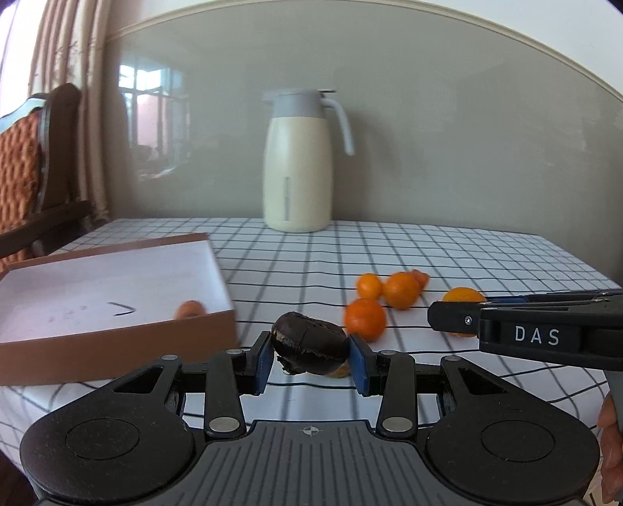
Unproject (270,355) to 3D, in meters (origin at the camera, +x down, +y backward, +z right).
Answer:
(0.046, -0.126, -0.019)

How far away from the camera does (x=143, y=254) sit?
1.159ft

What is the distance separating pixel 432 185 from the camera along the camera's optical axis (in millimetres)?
641

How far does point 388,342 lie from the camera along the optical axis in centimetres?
25.1

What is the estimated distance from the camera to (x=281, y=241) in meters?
0.507

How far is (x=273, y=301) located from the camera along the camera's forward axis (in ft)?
1.034

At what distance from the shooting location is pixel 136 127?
2.037ft

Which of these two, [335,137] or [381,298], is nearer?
[381,298]

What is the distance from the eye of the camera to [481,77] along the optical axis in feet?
1.774

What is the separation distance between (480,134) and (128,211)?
930 mm

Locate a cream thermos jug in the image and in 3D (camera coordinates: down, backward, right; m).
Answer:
(298, 161), at (-0.162, -0.507, -0.024)

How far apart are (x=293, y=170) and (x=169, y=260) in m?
0.264

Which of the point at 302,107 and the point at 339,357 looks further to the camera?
the point at 302,107

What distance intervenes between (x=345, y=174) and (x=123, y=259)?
483 millimetres

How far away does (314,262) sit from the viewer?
42.3 cm

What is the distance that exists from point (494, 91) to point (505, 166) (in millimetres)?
196

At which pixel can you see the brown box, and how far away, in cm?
[114, 347], 17.6 cm

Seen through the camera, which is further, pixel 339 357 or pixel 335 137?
pixel 335 137

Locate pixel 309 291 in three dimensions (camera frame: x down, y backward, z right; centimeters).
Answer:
(4.5, -34.1, -0.2)
